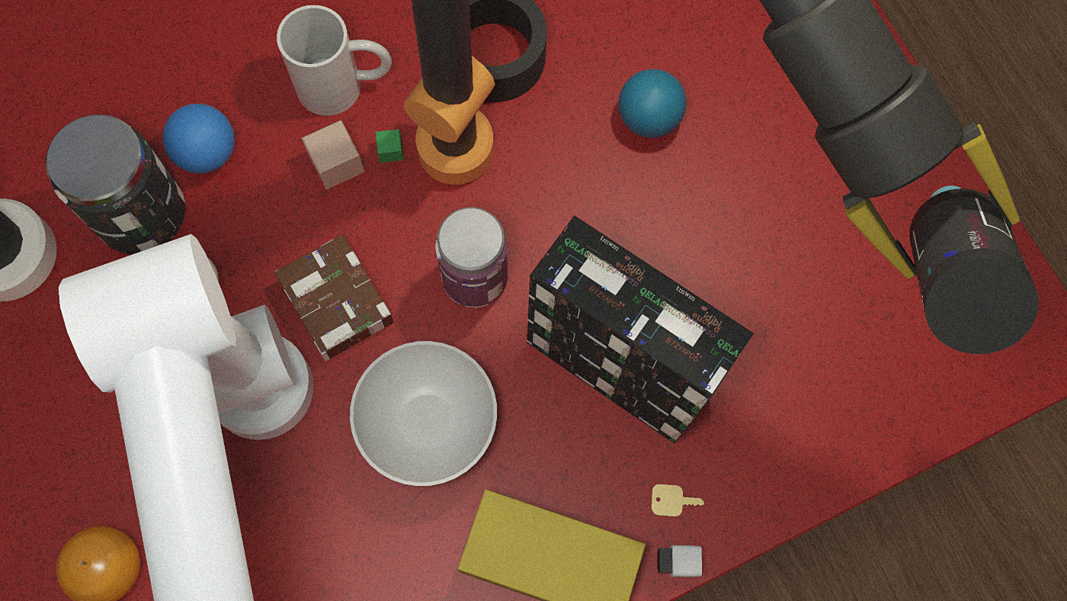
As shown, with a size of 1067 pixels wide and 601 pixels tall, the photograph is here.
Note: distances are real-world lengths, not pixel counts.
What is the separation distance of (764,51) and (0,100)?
0.78 metres

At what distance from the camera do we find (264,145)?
1121 mm

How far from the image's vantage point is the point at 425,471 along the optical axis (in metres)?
1.01

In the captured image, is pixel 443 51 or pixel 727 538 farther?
pixel 727 538

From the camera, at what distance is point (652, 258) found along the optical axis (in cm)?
109.3

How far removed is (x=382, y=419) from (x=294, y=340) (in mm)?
117

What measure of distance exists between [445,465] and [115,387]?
40.4 centimetres

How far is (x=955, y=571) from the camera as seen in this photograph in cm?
185.7

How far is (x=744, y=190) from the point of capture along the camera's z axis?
1.12 meters

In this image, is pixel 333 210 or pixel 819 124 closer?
pixel 819 124

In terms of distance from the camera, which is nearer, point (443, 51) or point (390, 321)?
point (443, 51)

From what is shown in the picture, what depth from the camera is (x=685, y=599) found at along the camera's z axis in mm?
1836

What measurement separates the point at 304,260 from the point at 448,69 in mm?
250

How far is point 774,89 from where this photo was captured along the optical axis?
1149 millimetres

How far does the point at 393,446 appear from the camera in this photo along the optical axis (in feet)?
3.37

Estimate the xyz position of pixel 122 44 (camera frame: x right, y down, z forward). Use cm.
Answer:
(-42.1, -26.2, 115.2)

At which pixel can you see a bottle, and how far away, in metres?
(971, 272), 0.667 metres

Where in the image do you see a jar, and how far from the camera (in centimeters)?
[472,257], 97.3 centimeters

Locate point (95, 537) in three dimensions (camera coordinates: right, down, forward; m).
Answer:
(-0.370, 0.200, 0.951)
